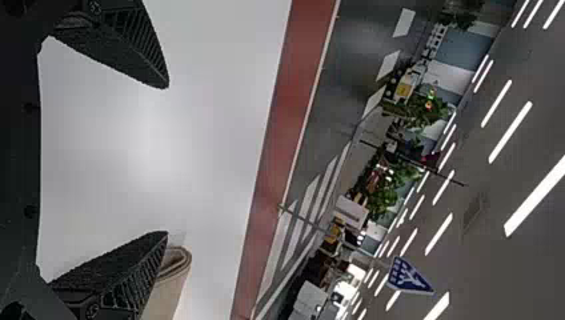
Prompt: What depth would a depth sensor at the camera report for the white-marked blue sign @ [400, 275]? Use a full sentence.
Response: The camera sees the white-marked blue sign @ [400, 275] at a depth of 3.22 m.

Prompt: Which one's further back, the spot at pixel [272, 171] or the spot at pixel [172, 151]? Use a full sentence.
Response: Out of the spot at pixel [272, 171] and the spot at pixel [172, 151], the one further from the camera is the spot at pixel [272, 171].

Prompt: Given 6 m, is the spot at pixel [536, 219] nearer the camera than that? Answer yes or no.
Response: yes

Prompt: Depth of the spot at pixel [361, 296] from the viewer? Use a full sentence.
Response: The camera sees the spot at pixel [361, 296] at a depth of 9.77 m.

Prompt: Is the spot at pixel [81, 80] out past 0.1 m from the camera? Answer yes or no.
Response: yes

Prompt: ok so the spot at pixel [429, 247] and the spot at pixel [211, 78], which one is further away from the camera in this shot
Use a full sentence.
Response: Looking at the spot at pixel [429, 247] and the spot at pixel [211, 78], the one further back is the spot at pixel [429, 247].

